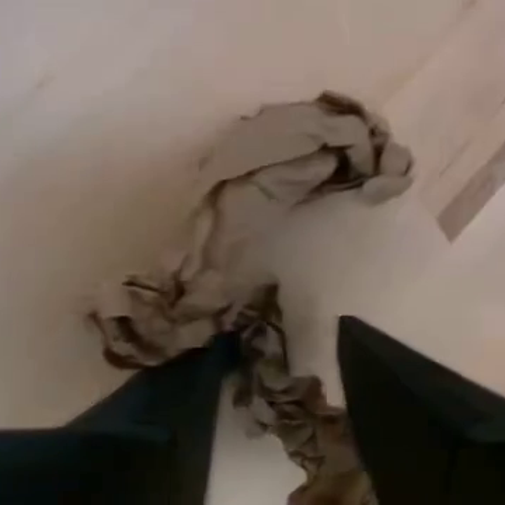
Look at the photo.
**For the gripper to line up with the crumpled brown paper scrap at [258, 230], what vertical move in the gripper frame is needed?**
0.028 m up

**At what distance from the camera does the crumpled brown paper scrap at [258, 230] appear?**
Approx. 0.094 m

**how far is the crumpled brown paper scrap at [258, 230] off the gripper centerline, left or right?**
0.006 m to the left

